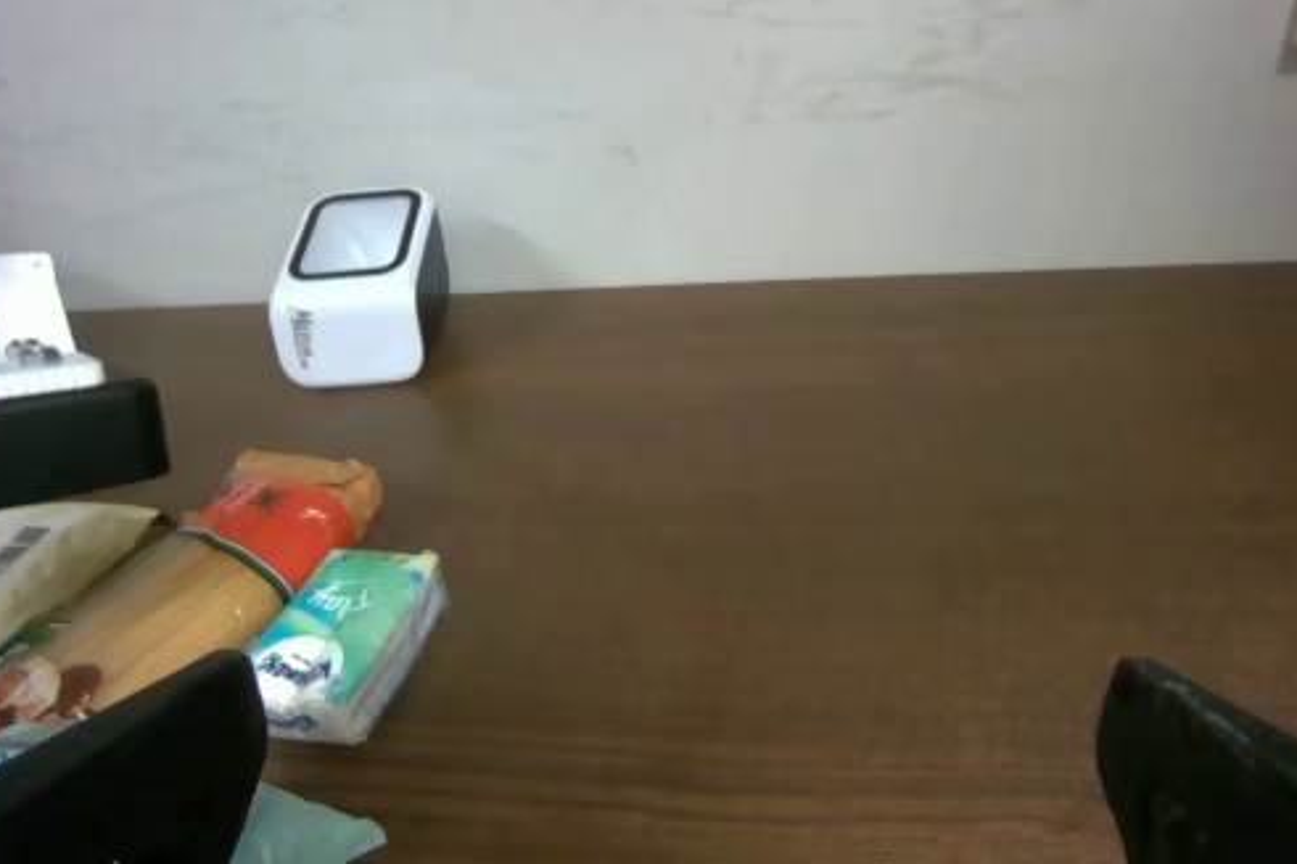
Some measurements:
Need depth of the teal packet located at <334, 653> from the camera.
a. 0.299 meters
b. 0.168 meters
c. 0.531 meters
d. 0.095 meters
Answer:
a. 0.299 meters
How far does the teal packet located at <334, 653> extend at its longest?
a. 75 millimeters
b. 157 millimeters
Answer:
a. 75 millimeters
